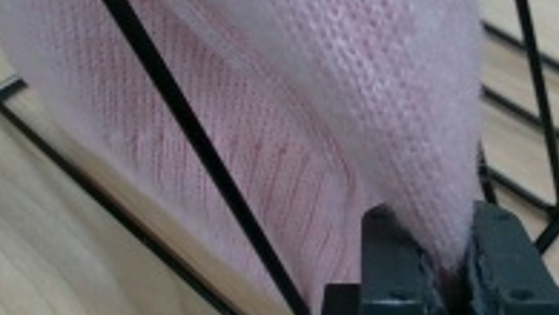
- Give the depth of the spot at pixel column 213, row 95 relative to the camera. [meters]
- 0.146 meters or so.
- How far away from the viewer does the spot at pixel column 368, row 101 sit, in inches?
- 3.2 inches, roughly.
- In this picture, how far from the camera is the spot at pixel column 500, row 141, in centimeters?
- Somewhere near 21.6 centimeters.
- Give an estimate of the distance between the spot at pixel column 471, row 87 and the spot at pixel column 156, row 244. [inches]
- They're about 5.5 inches apart.
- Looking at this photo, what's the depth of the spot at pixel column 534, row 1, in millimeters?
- 265 millimeters or so.
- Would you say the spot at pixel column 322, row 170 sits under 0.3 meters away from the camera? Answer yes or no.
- yes
